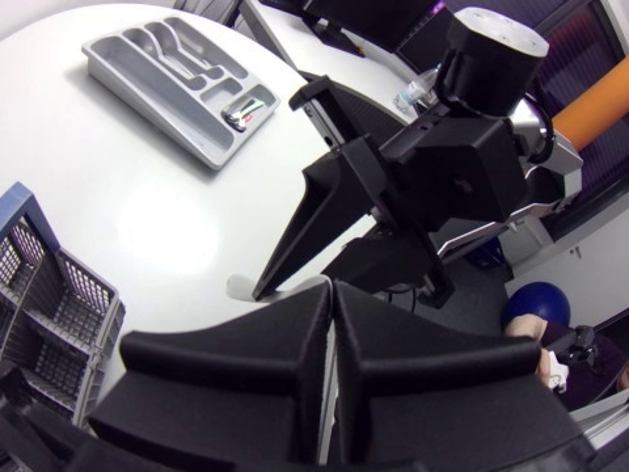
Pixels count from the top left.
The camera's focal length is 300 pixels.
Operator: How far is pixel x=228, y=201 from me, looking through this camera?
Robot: ~0.449 meters
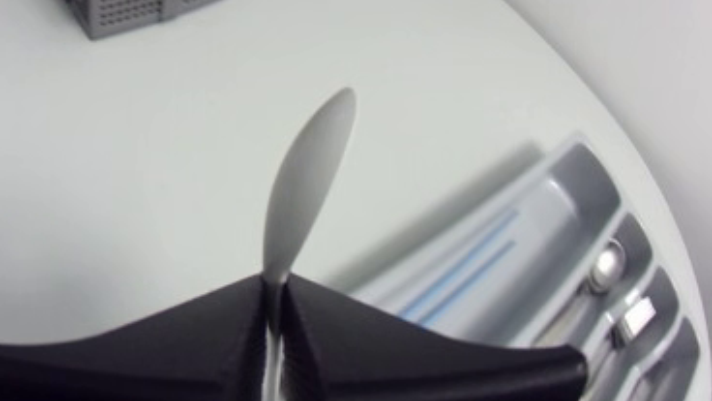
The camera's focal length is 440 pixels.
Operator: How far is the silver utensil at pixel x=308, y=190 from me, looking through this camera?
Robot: ~0.096 meters
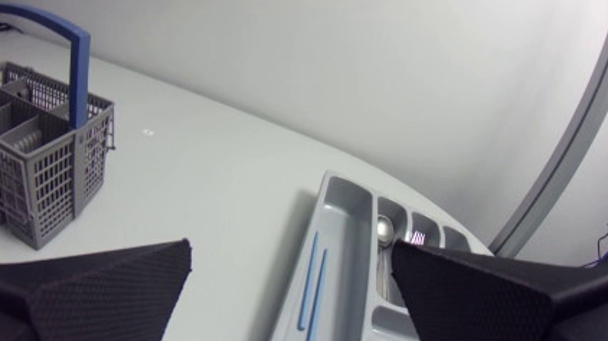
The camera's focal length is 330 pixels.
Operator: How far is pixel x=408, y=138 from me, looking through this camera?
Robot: ~0.799 meters
